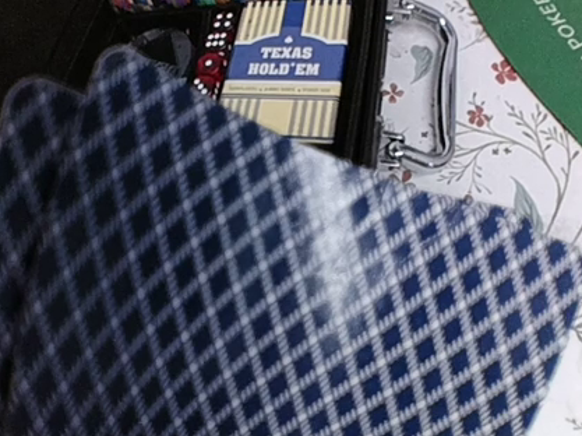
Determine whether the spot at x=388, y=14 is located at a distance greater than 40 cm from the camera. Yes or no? No
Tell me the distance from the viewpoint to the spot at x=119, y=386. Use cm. Roughly 4.9 cm
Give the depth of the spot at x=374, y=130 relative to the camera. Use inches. Roughly 8.6 in
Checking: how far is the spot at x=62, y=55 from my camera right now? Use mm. Roughly 280 mm
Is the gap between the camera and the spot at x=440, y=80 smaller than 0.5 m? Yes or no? Yes
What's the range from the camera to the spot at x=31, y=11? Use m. Roughly 0.268 m
